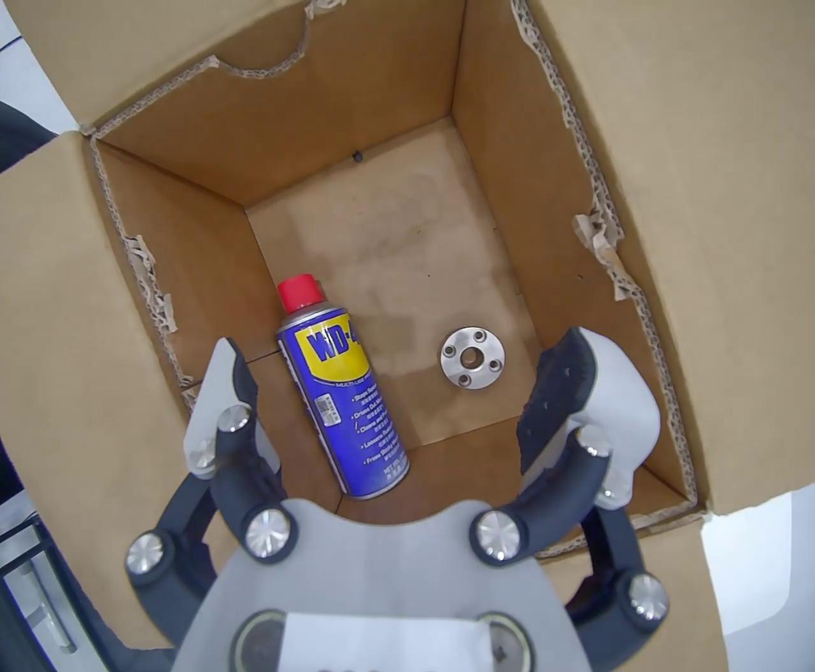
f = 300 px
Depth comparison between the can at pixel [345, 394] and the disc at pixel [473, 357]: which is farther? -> the disc
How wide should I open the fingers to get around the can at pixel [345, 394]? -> 62 millimetres
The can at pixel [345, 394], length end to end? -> 198 millimetres
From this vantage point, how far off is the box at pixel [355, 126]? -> 238 millimetres
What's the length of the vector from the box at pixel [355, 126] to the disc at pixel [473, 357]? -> 221 millimetres
